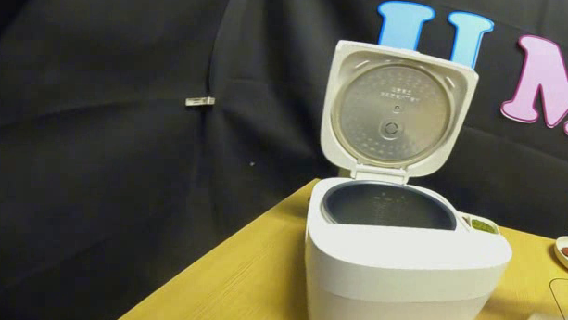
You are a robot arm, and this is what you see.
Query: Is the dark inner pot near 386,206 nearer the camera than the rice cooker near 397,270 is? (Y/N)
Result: N
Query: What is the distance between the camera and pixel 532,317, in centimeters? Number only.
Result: 27.1
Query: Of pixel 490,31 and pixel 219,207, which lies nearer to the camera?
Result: pixel 490,31
